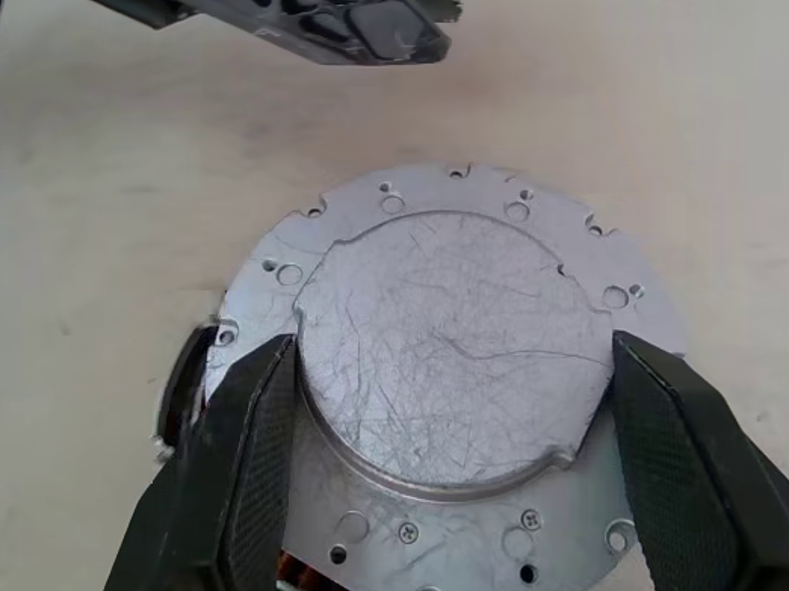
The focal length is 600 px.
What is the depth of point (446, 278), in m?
0.11
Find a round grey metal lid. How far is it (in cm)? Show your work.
Position in the image: (452, 300)
Endpoints: (219, 333), (614, 436)
Size in the image = √((614 - 219)² + (436 - 333)²) = 408 px
Physical size ≈ 6.9 cm
Distance = focal length × physical size / size in the image = 600 × 6.9 / 408 = 10.1 cm
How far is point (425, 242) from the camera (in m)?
0.11
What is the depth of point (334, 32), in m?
0.13
